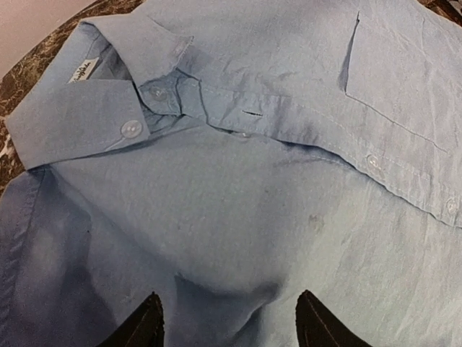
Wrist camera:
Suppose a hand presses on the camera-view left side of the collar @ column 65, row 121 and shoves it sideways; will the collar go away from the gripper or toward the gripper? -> toward the gripper
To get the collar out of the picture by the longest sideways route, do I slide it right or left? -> right
